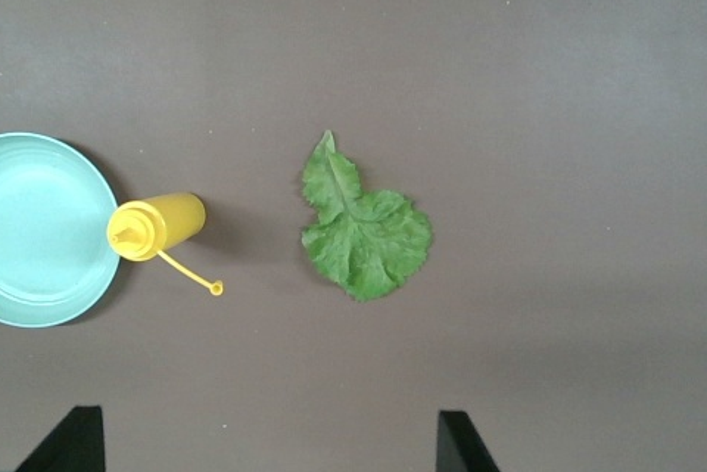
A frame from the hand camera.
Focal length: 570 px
<question>Drawing a vertical divider line midway between the leaf and the yellow squeeze bottle seen at x=143, y=227, which side of it is the yellow squeeze bottle seen at x=143, y=227 on, right or left?
A: left B: right</question>
<answer>A: left</answer>
<question>Would 'it's to the left of the yellow squeeze bottle seen at x=143, y=227' be a correct hint for locating the leaf in this photo?
A: no B: yes</question>
<answer>A: no</answer>
